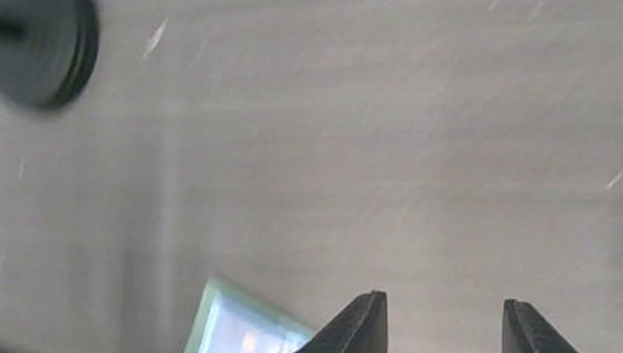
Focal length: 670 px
- point x=258, y=188 depth value: 41.3 centimeters
- point x=426, y=180 depth: 34.5 centimeters
- 3D distance between point x=0, y=171 and point x=426, y=180: 36.0 centimeters
- camera range to point x=101, y=39: 50.0 centimeters
- point x=61, y=239 minus point x=352, y=294 depth: 14.9 centimeters
- true distance point x=67, y=338 to point x=258, y=188: 20.3 centimeters
- point x=67, y=338 camera distance: 51.1 centimeters
